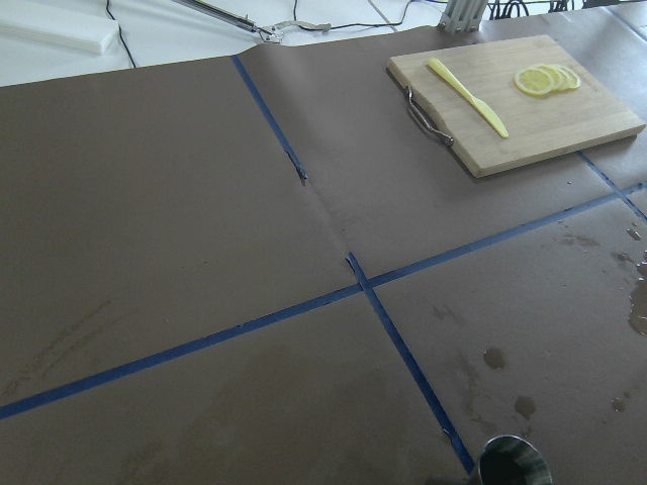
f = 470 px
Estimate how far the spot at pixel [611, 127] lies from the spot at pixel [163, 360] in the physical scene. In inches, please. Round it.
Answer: 27
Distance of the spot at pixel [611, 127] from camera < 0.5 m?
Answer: no
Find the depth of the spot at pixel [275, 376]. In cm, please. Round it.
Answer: 42
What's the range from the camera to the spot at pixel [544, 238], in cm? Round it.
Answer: 56
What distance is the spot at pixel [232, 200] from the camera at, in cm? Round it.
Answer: 52
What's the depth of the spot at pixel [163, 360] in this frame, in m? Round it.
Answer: 0.41
